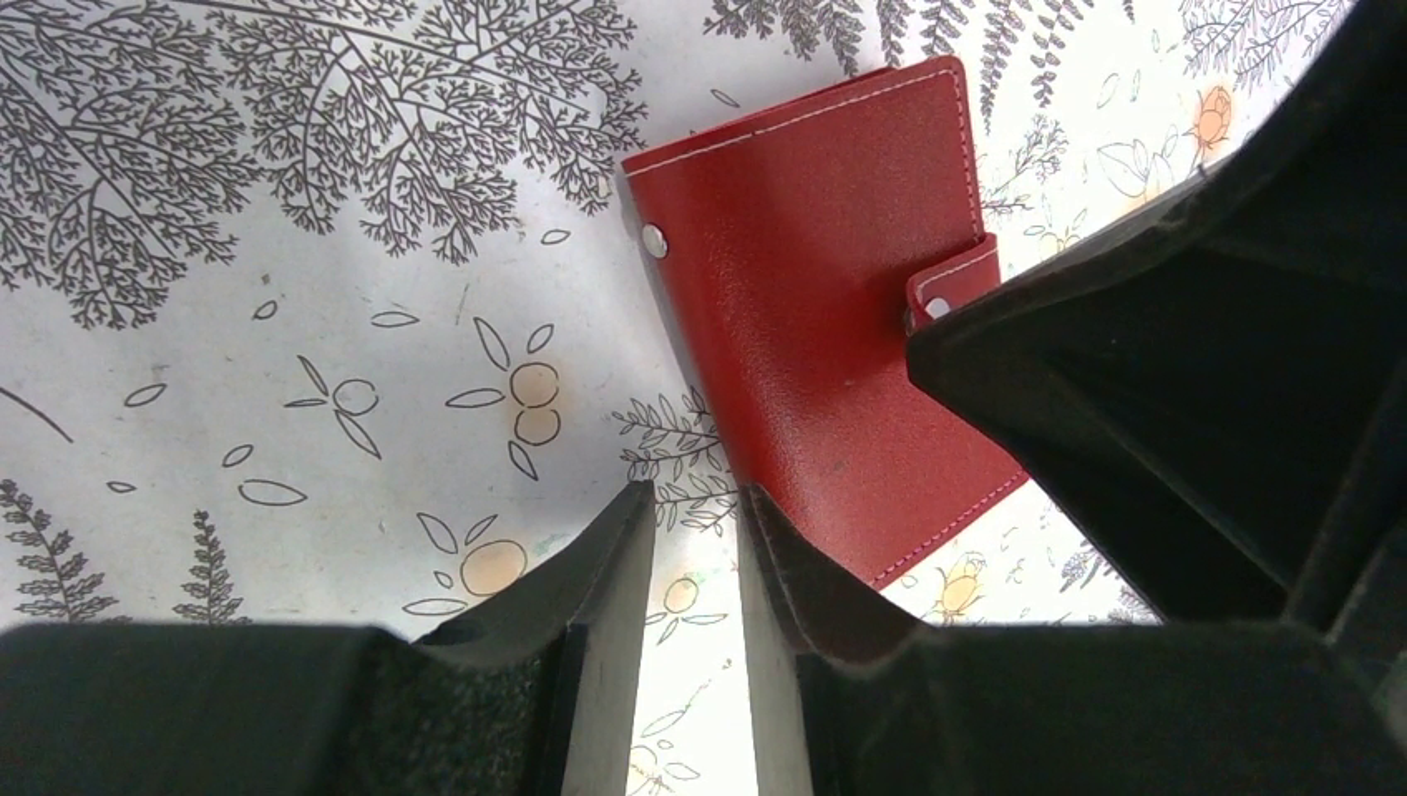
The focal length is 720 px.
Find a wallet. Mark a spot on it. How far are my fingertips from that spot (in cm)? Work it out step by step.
Where the fingertips would meet: pixel (696, 495), depth ~ 14.9 cm
Wallet: pixel (818, 241), depth ~ 14.4 cm
Ahead = object depth - fingertip depth = 14.4 - 14.9 = -0.5 cm
Right of the fingertips ~ 2.5 cm
Down from the fingertips ~ -5.2 cm
Distance = sqrt(ahead**2 + right**2 + down**2) = sqrt((-0.5)**2 + 2.5**2 + (-5.2)**2) = 5.8 cm
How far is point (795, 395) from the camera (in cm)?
14.8
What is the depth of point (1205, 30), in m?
0.220
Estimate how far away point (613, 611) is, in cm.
9.1
